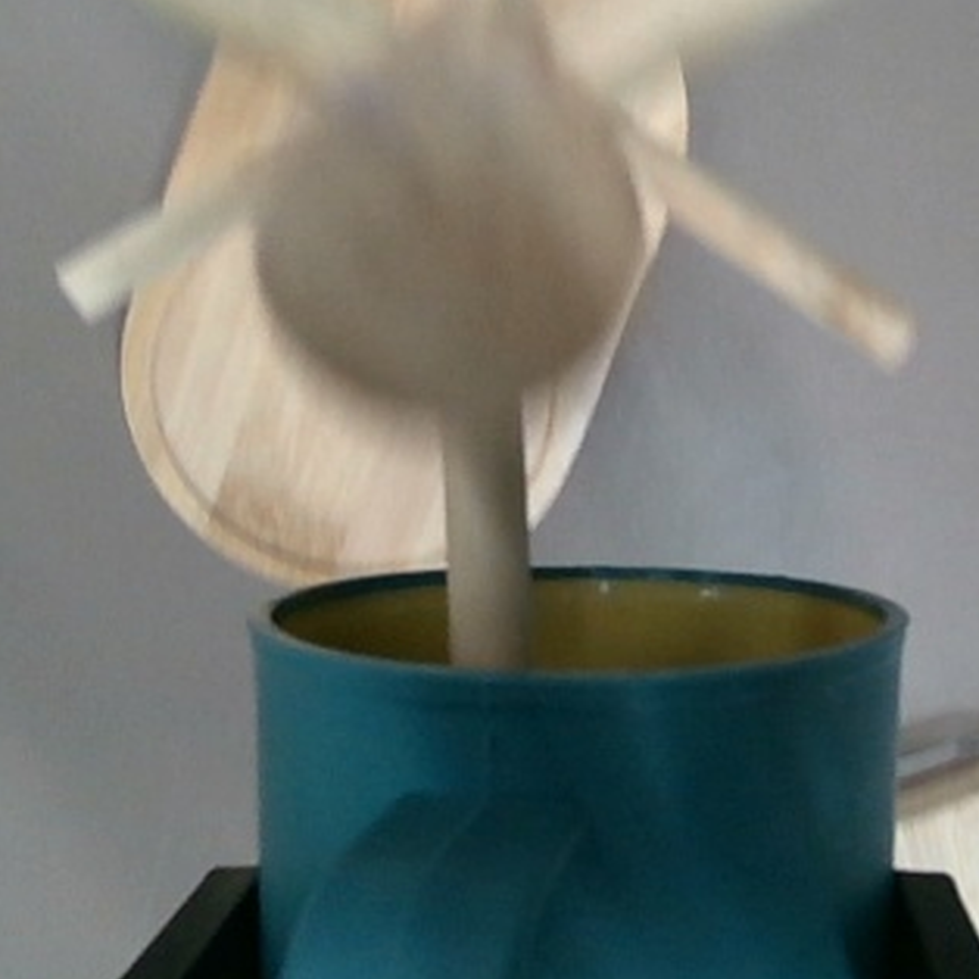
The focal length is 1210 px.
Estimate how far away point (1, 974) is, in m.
0.455
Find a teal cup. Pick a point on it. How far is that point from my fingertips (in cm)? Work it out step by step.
Where the fingertips would meet: pixel (579, 956), depth ≈ 16.4 cm
Teal cup: pixel (578, 890), depth ≈ 10.6 cm
Forward = object depth − fingertip depth = 10.6 − 16.4 = -5.8 cm
Right of the fingertips ≈ 0.4 cm
Down from the fingertips ≈ -2.8 cm
Total distance = √(forward² + right² + down²) = √((-5.8)² + 0.4² + (-2.8)²) = 6.5 cm
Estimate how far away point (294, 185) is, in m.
0.072
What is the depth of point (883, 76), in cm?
35.4
